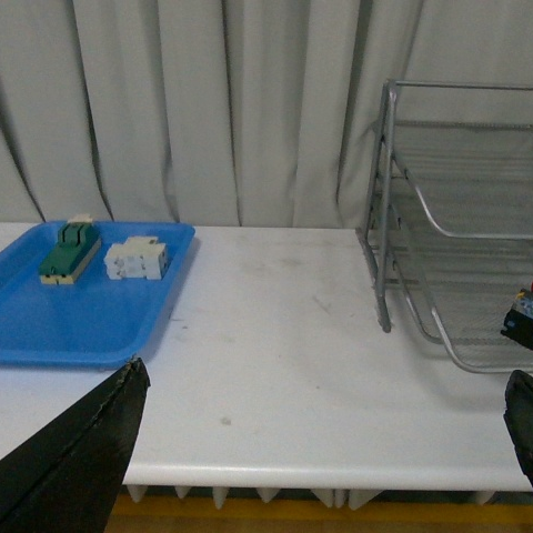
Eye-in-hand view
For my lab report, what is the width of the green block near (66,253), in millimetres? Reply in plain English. The green block near (66,253) measures 57 millimetres across.
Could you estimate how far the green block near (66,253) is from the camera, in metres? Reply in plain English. The camera sees the green block near (66,253) at a depth of 0.631 metres.
